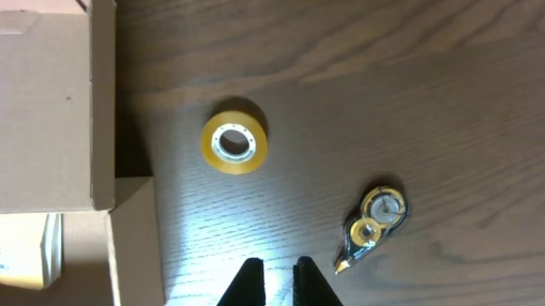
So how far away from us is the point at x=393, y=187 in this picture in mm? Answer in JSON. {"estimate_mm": 324}
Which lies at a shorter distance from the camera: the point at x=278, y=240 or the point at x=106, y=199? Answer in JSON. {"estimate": "point at x=106, y=199"}
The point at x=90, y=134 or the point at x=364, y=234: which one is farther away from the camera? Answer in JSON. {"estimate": "point at x=364, y=234"}
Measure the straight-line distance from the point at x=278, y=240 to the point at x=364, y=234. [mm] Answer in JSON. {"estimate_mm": 81}
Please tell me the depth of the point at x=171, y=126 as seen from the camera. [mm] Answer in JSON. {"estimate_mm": 308}
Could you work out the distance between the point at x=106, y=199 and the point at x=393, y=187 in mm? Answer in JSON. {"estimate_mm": 242}
